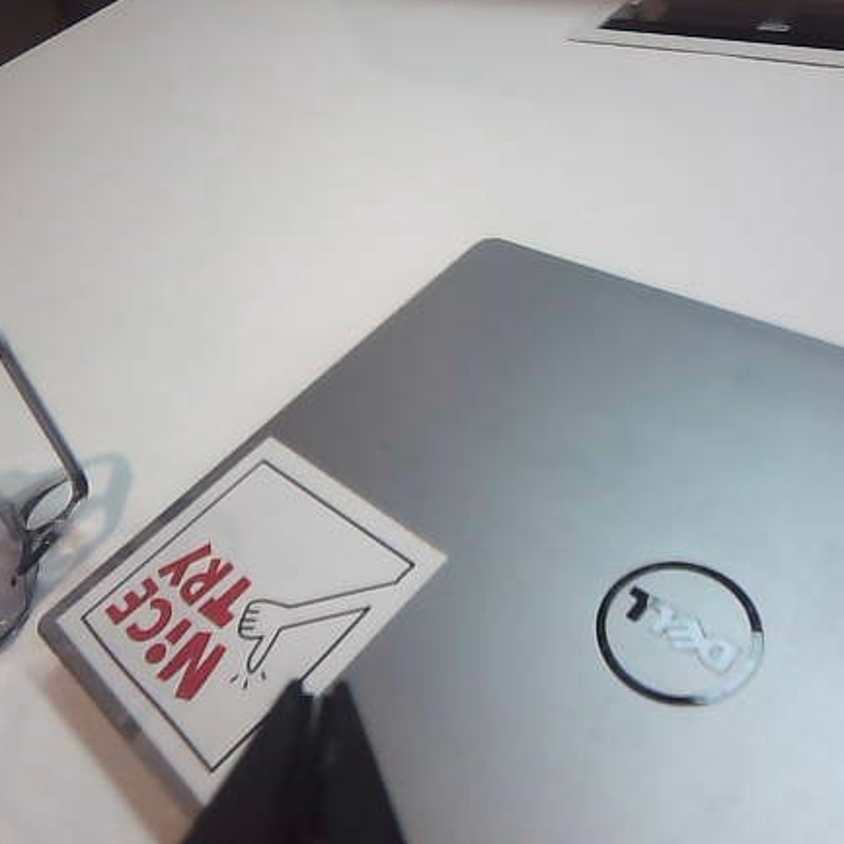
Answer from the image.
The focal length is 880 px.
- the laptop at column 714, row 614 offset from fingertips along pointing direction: 10 centimeters
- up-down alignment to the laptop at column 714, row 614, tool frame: 9 centimeters down
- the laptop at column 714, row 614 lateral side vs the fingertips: right
